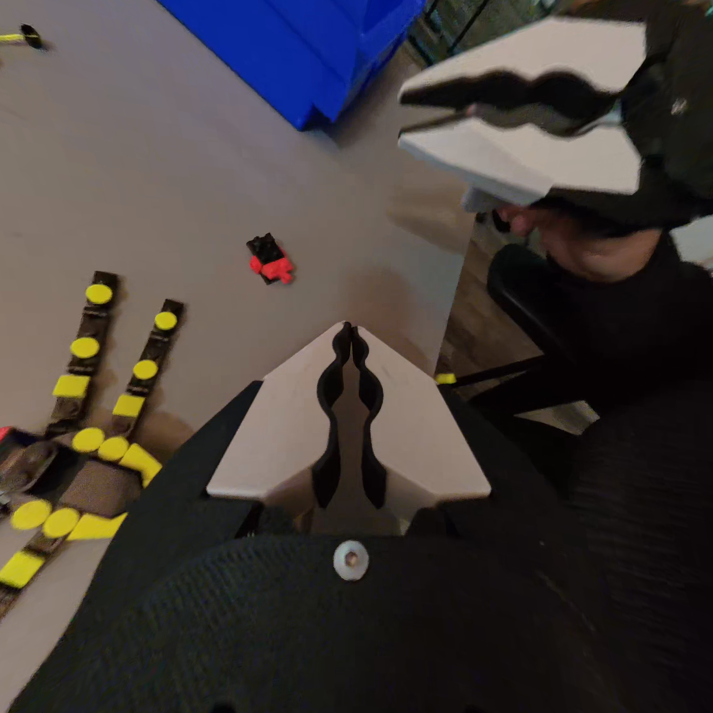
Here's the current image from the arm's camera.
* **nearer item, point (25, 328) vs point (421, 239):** point (25, 328)
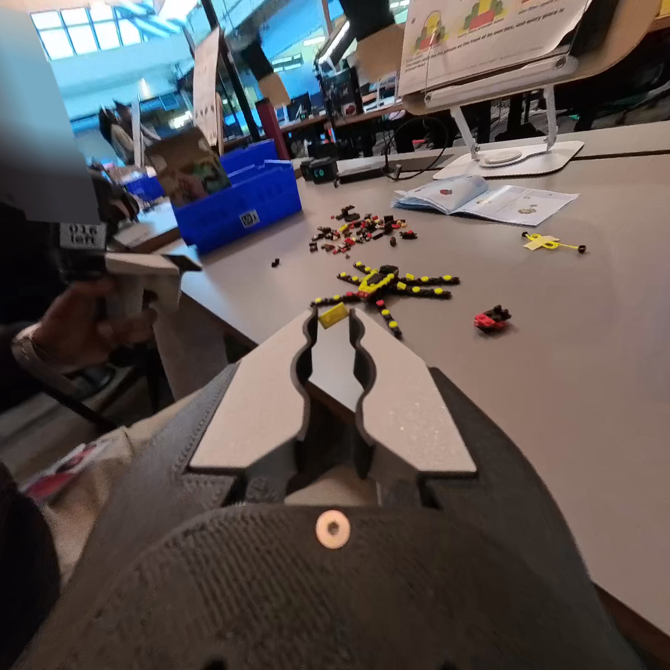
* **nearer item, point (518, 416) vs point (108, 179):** point (518, 416)
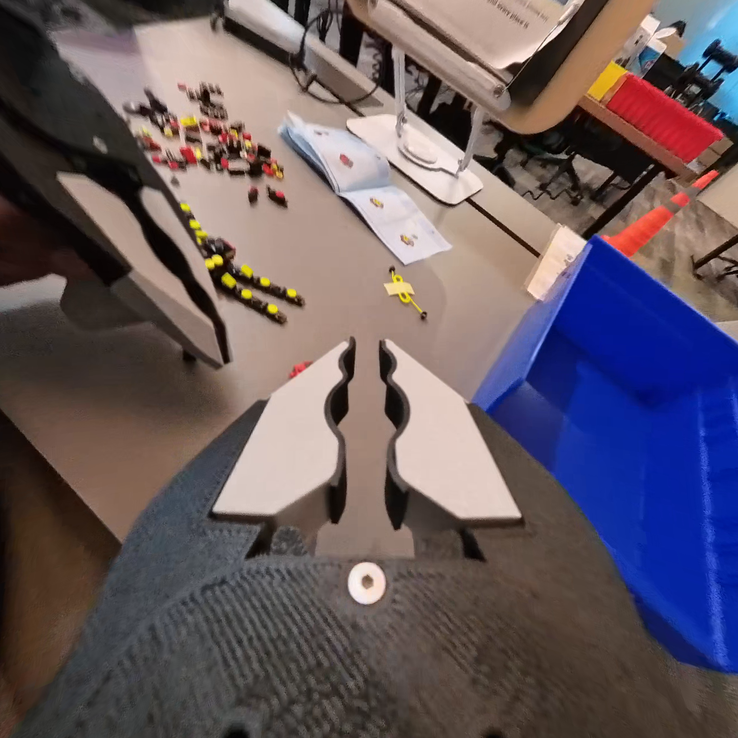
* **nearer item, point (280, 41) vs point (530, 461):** point (530, 461)
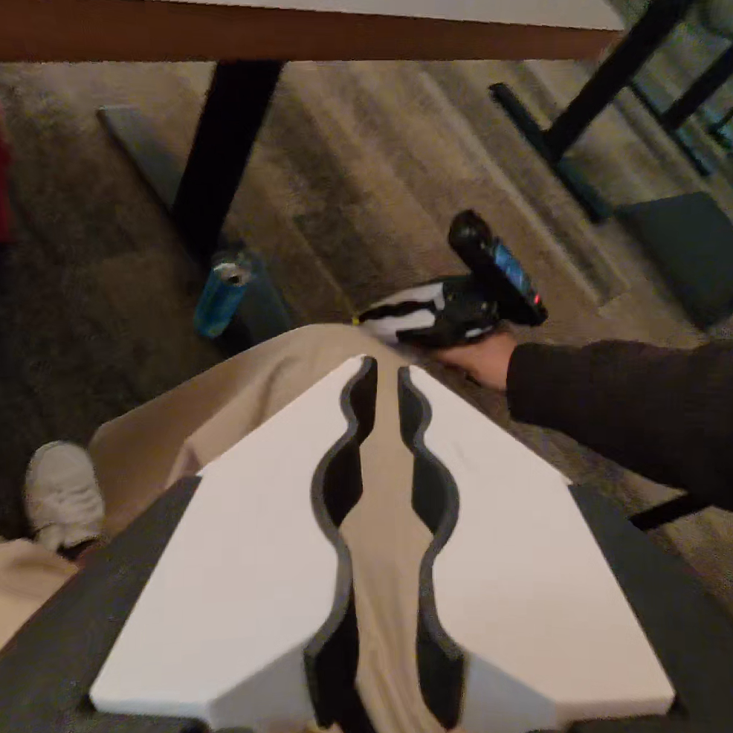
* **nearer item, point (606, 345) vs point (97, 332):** point (606, 345)
